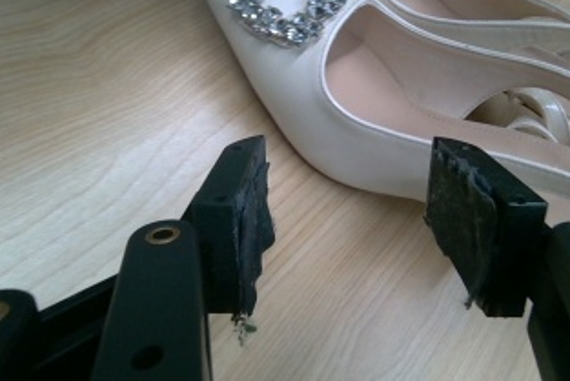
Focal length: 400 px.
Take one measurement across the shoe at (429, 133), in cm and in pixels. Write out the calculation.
Actual size ≈ 7.5 cm
Edge pixels: (400, 196), (472, 46)
Size in pixels = √((472 - 400)² + (196 - 46)²) = 166 px
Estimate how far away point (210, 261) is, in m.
0.076
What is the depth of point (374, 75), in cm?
20.4
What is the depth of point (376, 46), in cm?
20.2
